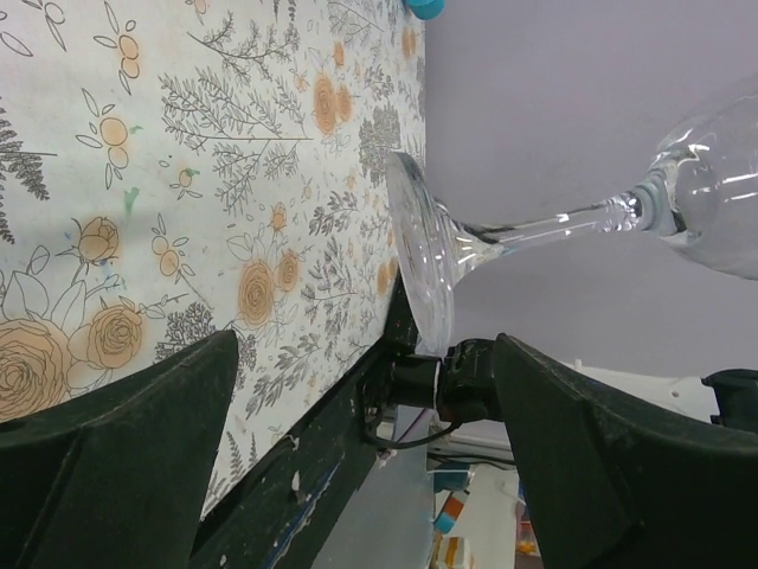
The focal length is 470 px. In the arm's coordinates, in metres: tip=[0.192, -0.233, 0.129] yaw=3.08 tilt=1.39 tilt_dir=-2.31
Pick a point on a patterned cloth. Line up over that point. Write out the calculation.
Patterned cloth: pixel (196, 147)
Going straight down, the gripper lands at: (97, 333)
Gap right in the image ≈ 0.053 m
Gap up in the image ≈ 0.087 m
Image right, in the arm's axes = (cos(yaw), sin(yaw)) = (cos(3.08), sin(3.08)) = (-0.998, 0.062)
Image up, in the arm's axes = (-sin(yaw), cos(yaw)) = (-0.062, -0.998)
Move = gap right × image right + gap up × image up = 0.053 × (-0.998, 0.062) + 0.087 × (-0.062, -0.998) = (-0.058, -0.084) m
Goal = tip + move = (0.192, -0.233) + (-0.058, -0.084) = (0.134, -0.317) m
Length of the move = √((-0.058)² + (-0.084)²) = 0.102 m
Lined up before the move (within 0.02 m)? 0.102 ≥ 0.02, so no
